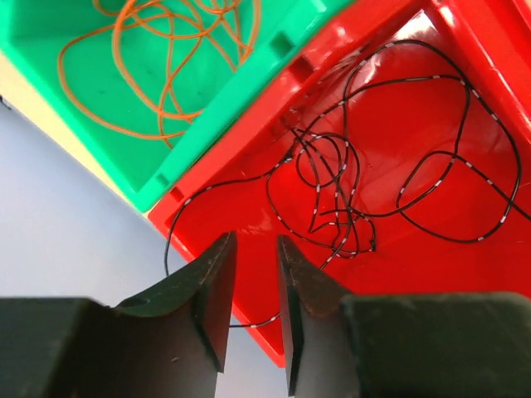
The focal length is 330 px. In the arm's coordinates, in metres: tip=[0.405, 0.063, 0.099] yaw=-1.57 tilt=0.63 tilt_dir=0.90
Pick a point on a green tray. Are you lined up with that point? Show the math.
Green tray: pixel (144, 167)
Spot straight below the gripper: (316, 178)
Gap right in the picture ≈ -0.077 m
Gap up in the picture ≈ 0.016 m
Picture right, in the arm's axes = (cos(yaw), sin(yaw)) = (cos(-1.57), sin(-1.57)) = (0.001, -1.000)
Picture up, in the arm's axes = (-sin(yaw), cos(yaw)) = (1.000, 0.001)
Move = gap right × picture right + gap up × picture up = -0.077 × (0.001, -1.000) + 0.016 × (1.000, 0.001) = (0.016, 0.077) m
Goal = tip + move = (0.405, 0.063) + (0.016, 0.077) = (0.421, 0.140) m
Distance to move = √(0.016² + 0.077²) = 0.079 m
Lined up (within 0.02 m)? 0.079 ≥ 0.02, so no
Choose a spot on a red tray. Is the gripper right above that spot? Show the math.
Red tray: pixel (404, 122)
Spot straight below the gripper: (316, 178)
Gap right in the picture ≈ 0.045 m
Gap up in the picture ≈ 0.041 m
Picture right, in the arm's axes = (cos(yaw), sin(yaw)) = (cos(-1.57), sin(-1.57)) = (0.001, -1.000)
Picture up, in the arm's axes = (-sin(yaw), cos(yaw)) = (1.000, 0.001)
Move = gap right × picture right + gap up × picture up = 0.045 × (0.001, -1.000) + 0.041 × (1.000, 0.001) = (0.041, -0.045) m
Goal = tip + move = (0.405, 0.063) + (0.041, -0.045) = (0.446, 0.018) m
Distance to move = √(0.041² + (-0.045)²) = 0.061 m
Lined up (within 0.02 m)? 0.061 ≥ 0.02, so no
